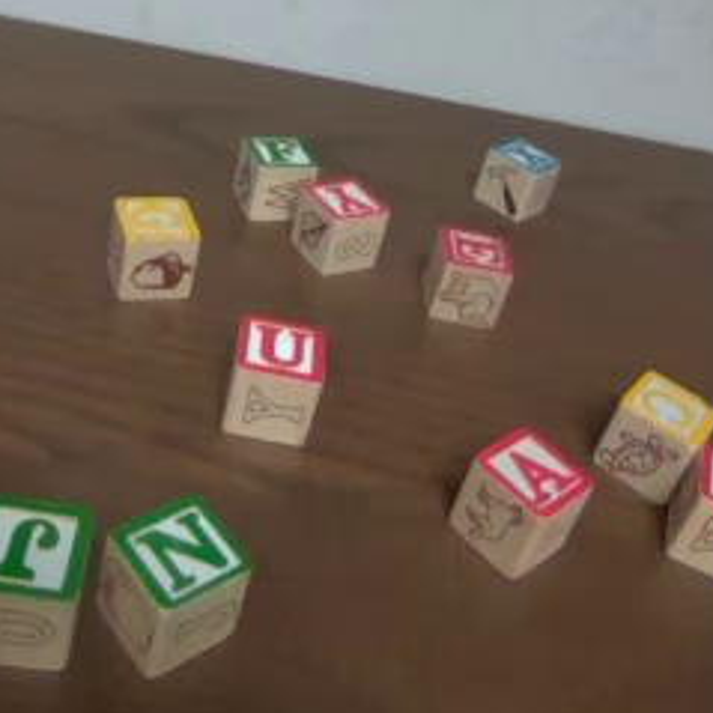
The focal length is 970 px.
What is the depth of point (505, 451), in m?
0.32
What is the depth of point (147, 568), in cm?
25.0
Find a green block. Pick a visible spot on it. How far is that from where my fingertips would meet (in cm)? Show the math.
Where the fingertips would meet: pixel (271, 562), depth ≈ 9.5 cm
Green block: pixel (25, 556), depth ≈ 24.7 cm
Ahead = object depth - fingertip depth = 24.7 - 9.5 = 15.2 cm
Right of the fingertips ≈ -6.4 cm
Down from the fingertips ≈ 5.2 cm
Distance = √(ahead² + right² + down²) = √(15.2² + (-6.4)² + 5.2²) = 17.3 cm
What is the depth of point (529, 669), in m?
0.28
